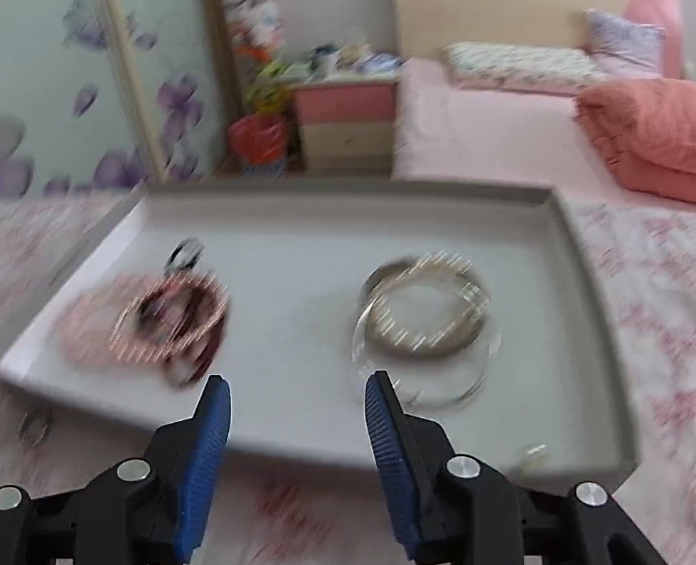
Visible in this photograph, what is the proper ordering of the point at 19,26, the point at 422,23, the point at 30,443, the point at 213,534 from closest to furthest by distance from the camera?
the point at 213,534 < the point at 30,443 < the point at 19,26 < the point at 422,23

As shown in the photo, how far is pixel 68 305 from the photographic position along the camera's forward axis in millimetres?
260

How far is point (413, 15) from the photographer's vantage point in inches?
68.76

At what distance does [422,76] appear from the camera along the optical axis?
1677 mm

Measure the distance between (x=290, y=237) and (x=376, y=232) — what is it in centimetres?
6.1

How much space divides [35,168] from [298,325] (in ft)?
3.818

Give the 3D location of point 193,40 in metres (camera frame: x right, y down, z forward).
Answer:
(-0.682, -1.119, 1.705)

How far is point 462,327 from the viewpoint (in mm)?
225

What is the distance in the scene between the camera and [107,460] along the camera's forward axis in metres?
0.179

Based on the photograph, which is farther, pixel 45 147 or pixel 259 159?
pixel 259 159

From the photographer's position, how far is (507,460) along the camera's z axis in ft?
0.562

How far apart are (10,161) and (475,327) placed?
120.5 centimetres

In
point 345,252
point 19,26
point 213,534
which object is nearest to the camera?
point 213,534

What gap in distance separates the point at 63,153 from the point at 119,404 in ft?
4.010

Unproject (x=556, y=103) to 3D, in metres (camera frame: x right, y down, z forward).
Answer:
(0.780, -0.643, 1.386)

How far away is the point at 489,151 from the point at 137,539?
120.9 centimetres

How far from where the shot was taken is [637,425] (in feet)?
0.453

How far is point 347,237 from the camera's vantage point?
1.000ft

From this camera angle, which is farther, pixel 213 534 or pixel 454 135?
pixel 454 135

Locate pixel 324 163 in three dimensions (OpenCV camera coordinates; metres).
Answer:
(-0.104, -0.556, 2.009)

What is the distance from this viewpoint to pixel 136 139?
142.7 centimetres

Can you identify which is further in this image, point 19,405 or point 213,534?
point 19,405

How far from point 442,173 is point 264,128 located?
115.4cm
